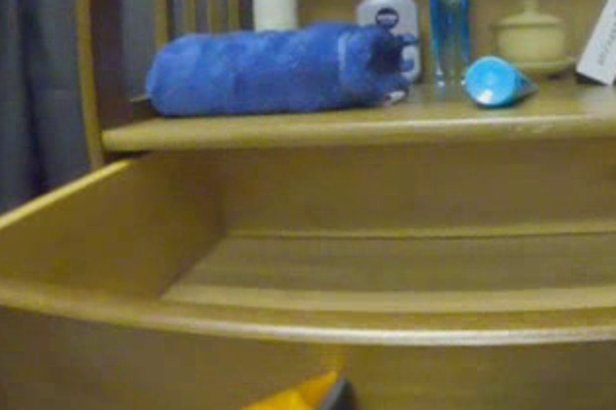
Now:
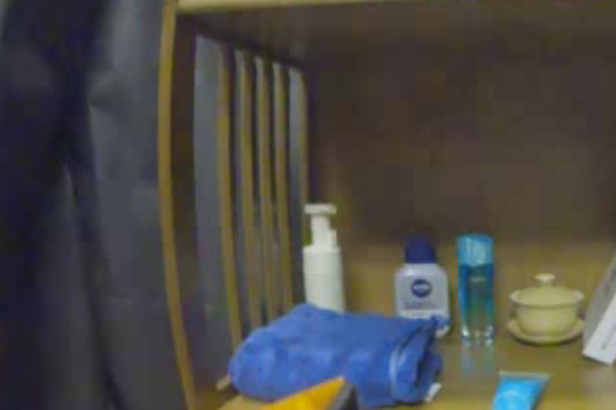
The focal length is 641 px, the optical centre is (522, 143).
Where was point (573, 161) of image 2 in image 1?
out of view
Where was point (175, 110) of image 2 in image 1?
out of view
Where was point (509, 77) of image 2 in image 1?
out of view
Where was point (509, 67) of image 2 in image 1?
out of view
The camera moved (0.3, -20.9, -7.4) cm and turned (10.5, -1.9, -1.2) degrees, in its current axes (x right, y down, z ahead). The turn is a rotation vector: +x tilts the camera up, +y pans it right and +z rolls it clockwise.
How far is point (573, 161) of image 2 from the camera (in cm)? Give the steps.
Match in image 1: out of view, so can't triangulate
Depth by eye ≈ 78.5 cm
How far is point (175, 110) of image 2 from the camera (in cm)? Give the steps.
Match in image 1: out of view, so can't triangulate
Depth by eye ≈ 43.1 cm
